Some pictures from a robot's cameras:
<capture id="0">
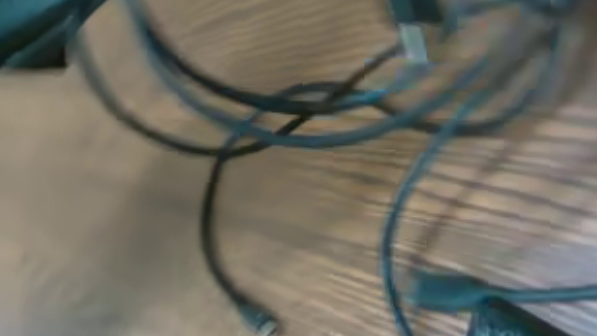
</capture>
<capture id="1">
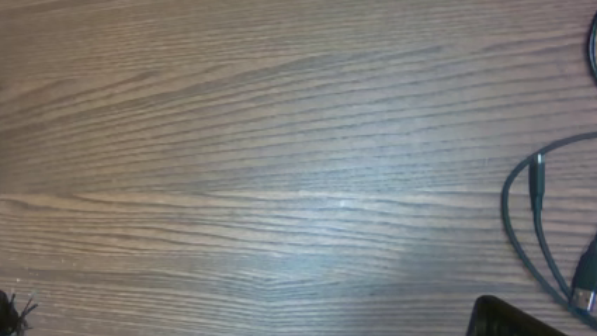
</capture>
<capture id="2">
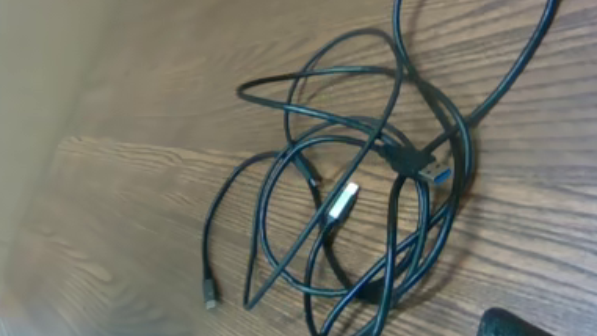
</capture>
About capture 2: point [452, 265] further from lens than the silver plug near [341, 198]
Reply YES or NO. NO.
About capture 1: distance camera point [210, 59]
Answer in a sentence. Seen from the camera, point [210, 59] lies at a depth of 0.423 m.
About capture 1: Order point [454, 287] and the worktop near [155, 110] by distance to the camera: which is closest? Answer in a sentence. The nearer to the camera, of point [454, 287] and the worktop near [155, 110], is point [454, 287].
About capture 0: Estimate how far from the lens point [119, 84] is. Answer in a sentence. The range from the camera to point [119, 84] is 0.548 m.
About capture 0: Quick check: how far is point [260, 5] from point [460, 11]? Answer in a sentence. The distance separating point [260, 5] and point [460, 11] is roughly 0.162 m.
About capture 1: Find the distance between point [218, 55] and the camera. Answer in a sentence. As far as I can tell, point [218, 55] is 0.423 m from the camera.
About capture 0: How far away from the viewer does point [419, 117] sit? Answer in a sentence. The range from the camera to point [419, 117] is 0.322 m.
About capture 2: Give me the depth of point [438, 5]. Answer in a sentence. The camera depth at point [438, 5] is 0.377 m.
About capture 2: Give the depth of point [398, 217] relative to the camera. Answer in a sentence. Point [398, 217] appears at a camera distance of 0.329 m.
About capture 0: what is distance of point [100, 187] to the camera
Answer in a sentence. The distance between the lens and point [100, 187] is 0.514 m.
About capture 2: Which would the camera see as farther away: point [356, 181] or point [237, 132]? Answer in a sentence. In terms of distance to the camera, between point [356, 181] and point [237, 132] the larger belongs to point [237, 132].
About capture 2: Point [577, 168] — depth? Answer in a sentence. Looking through the camera, point [577, 168] is about 0.269 m away.
